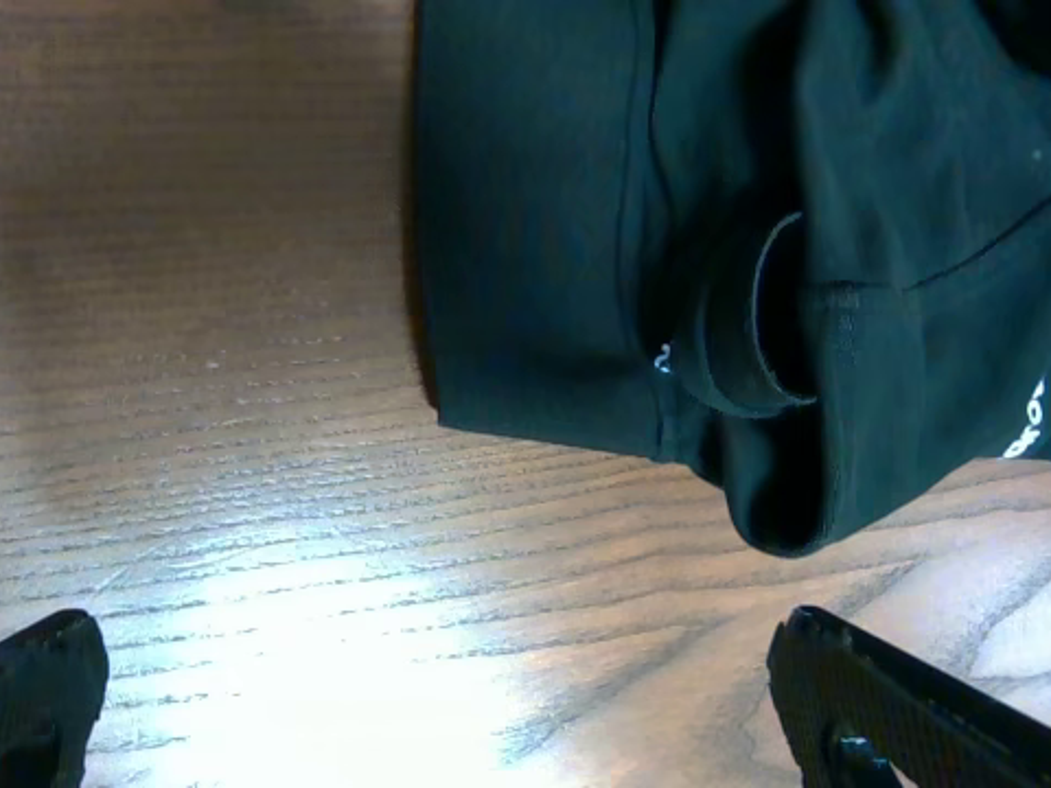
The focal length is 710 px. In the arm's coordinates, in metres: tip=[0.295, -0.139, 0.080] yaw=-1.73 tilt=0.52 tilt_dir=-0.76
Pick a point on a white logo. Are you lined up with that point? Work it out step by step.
White logo: pixel (1028, 438)
Going straight down, the gripper lands at: (327, 515)
Error right in the picture ≈ 0.228 m
Error up in the picture ≈ 0.016 m
Picture right, in the arm's axes = (cos(yaw), sin(yaw)) = (cos(-1.73), sin(-1.73)) = (-0.159, -0.987)
Picture up, in the arm's axes = (-sin(yaw), cos(yaw)) = (0.987, -0.159)
Move = error right · picture right + error up · picture up = 0.228 · (-0.159, -0.987) + 0.016 · (0.987, -0.159) = (-0.020, -0.228) m
New position = tip + move = (0.295, -0.139) + (-0.020, -0.228) = (0.275, -0.367) m
Distance to move = √((-0.020)² + (-0.228)²) = 0.229 m
Lined up (within 0.02 m)? 0.229 ≥ 0.02, so no
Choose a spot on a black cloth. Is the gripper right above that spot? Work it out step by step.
Black cloth: pixel (778, 200)
Going straight down, the gripper lands at: (327, 515)
Error right in the picture ≈ 0.119 m
Error up in the picture ≈ 0.085 m
Picture right, in the arm's axes = (cos(yaw), sin(yaw)) = (cos(-1.73), sin(-1.73)) = (-0.159, -0.987)
Picture up, in the arm's axes = (-sin(yaw), cos(yaw)) = (0.987, -0.159)
Move = error right · picture right + error up · picture up = 0.119 · (-0.159, -0.987) + 0.085 · (0.987, -0.159) = (0.065, -0.131) m
New position = tip + move = (0.295, -0.139) + (0.065, -0.131) = (0.360, -0.270) m
Distance to move = √(0.065² + (-0.131)²) = 0.146 m
Lined up (within 0.02 m)? 0.146 ≥ 0.02, so no
